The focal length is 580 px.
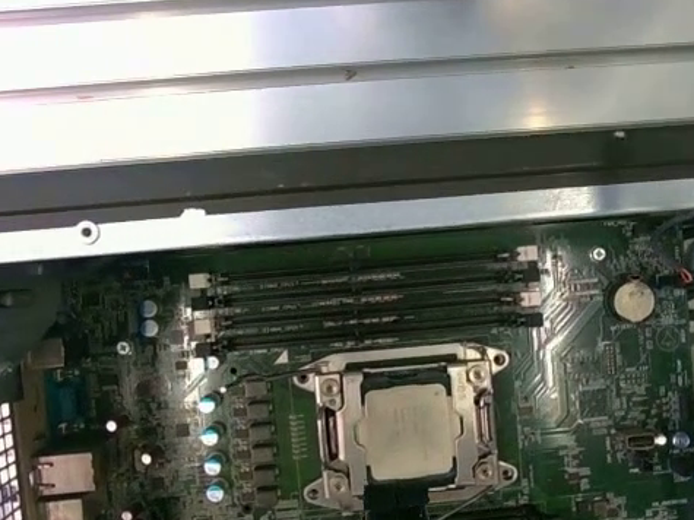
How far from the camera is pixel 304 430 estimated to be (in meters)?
0.272

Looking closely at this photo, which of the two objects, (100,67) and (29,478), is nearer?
(29,478)

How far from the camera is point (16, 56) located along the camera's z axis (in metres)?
0.297

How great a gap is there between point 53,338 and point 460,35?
24.5cm

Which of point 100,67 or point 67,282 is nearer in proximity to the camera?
point 67,282

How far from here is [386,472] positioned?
264 mm

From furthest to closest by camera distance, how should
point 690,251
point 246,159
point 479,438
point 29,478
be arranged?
point 690,251 → point 479,438 → point 29,478 → point 246,159

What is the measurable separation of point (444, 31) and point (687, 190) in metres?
0.207

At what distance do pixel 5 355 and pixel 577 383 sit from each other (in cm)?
24.4

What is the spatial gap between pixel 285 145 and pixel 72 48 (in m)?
0.117

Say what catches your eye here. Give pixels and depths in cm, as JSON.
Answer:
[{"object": "cpu cover", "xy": [332, 434], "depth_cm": 26.8}]

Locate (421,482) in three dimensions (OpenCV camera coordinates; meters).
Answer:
(0.035, 0.104, 0.265)

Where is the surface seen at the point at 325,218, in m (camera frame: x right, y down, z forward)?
(-0.005, -0.009, 0.126)

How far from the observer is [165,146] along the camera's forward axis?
11.88 inches

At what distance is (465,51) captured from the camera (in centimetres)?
30.5

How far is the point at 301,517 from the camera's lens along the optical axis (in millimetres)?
270

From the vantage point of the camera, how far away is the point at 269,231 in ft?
0.411

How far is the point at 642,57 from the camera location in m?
0.307
